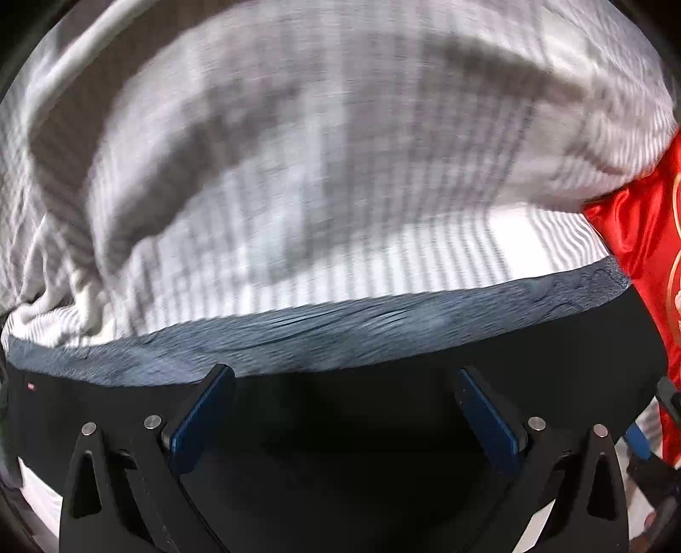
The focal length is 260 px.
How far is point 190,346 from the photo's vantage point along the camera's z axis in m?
0.180

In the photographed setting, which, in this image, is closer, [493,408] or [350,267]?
[493,408]

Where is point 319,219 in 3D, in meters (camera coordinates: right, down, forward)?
(-0.015, -0.046, 0.181)

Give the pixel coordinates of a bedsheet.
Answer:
[298,170]

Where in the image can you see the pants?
[341,426]

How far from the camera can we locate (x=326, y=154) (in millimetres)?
147

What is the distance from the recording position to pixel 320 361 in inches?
6.74

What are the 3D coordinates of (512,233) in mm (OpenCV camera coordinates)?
(168, -51, 216)

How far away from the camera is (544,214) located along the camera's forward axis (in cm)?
21.0

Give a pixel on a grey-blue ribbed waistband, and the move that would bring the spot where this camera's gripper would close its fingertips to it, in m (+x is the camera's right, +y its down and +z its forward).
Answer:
(341, 332), offset (0.000, -0.004, 0.040)

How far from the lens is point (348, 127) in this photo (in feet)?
0.427

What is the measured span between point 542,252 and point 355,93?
22.7 centimetres

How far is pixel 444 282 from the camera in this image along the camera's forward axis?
0.201m

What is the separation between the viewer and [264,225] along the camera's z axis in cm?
17.9

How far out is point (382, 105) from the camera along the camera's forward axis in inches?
4.71

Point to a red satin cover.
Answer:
[639, 238]

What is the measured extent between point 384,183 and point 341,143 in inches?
1.68

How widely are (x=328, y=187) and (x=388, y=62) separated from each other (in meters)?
0.091

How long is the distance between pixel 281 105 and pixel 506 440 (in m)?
0.180

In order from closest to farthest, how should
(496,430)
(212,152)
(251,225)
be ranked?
(496,430) < (212,152) < (251,225)

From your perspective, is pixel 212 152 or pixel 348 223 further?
pixel 348 223
